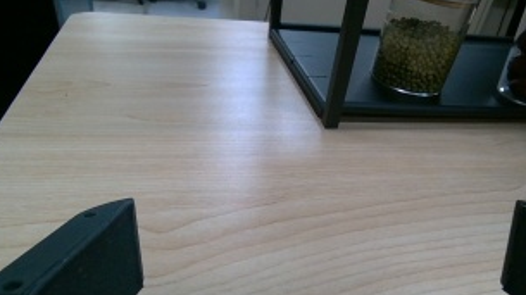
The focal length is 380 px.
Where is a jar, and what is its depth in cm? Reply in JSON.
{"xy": [430, 14], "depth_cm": 27.6}
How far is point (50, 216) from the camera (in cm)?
16.8
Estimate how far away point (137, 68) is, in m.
0.305
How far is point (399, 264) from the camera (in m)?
0.171
